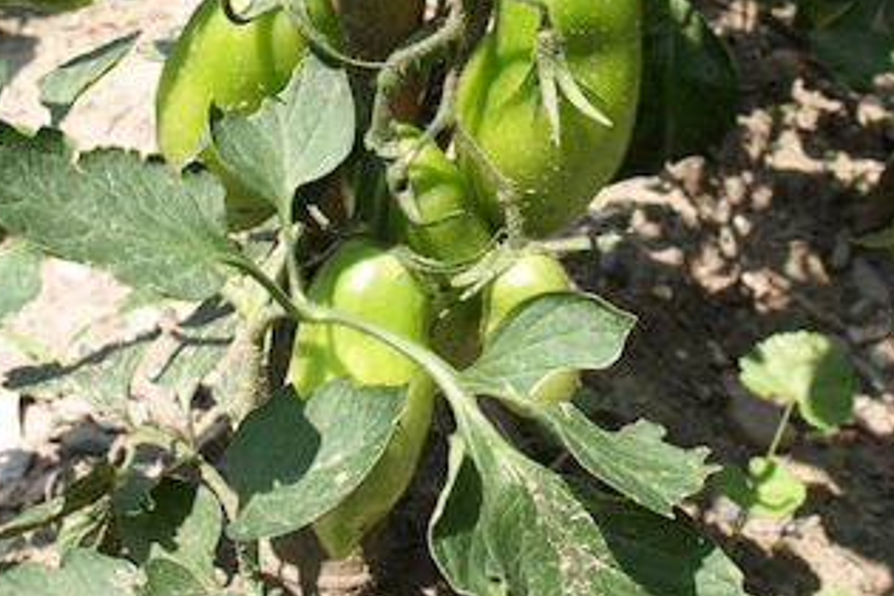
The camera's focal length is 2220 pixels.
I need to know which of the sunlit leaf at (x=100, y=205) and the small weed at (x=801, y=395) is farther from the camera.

small weed

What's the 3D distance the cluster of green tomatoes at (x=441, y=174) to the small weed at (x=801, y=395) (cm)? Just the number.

21.4

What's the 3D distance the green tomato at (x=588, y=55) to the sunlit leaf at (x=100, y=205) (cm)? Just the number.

12.4

